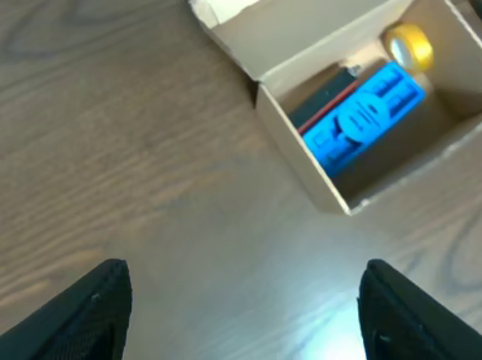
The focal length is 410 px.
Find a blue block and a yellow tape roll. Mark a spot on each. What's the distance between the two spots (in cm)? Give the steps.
Blue block: pixel (358, 120), depth ~ 42.4 cm
Yellow tape roll: pixel (408, 48), depth ~ 42.5 cm
Difference in the image plane ~ 9.3 cm
Depth difference = 42.5 - 42.4 = 0.1 cm
Total distance = sqrt(difference in the image plane**2 + depth difference**2) = sqrt(9.3**2 + 0.1**2) = 9.3 cm
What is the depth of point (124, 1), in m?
0.481
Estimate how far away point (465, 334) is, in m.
0.061
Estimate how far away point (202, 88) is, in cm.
46.0
